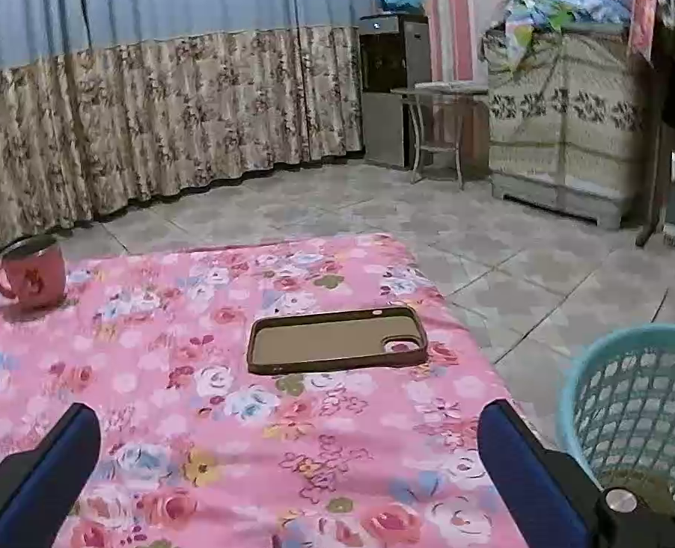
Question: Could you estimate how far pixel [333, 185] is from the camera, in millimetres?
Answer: 2621 millimetres.

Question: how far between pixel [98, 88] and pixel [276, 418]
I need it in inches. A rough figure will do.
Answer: 92 inches.

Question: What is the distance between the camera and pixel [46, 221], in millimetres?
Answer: 2091 millimetres.

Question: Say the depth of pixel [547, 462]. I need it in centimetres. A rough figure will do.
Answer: 8 centimetres.

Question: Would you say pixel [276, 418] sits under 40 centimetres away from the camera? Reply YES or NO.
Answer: YES.

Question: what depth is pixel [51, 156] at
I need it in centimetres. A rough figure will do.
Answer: 199 centimetres.

